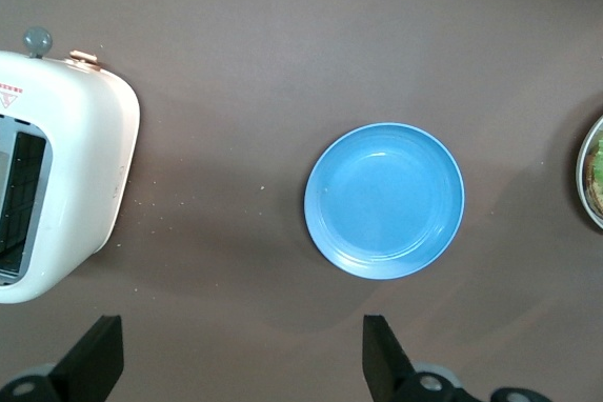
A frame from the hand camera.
Would the left arm have the shorter reach to the toaster located at (61, 118), if arms stood at the photo's left and right edges? Answer in JSON.
=> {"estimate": "yes"}
If the toaster located at (61, 118) were pushed to the right in the image, would it end up nearer the photo's centre? Answer in JSON.
=> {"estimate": "yes"}
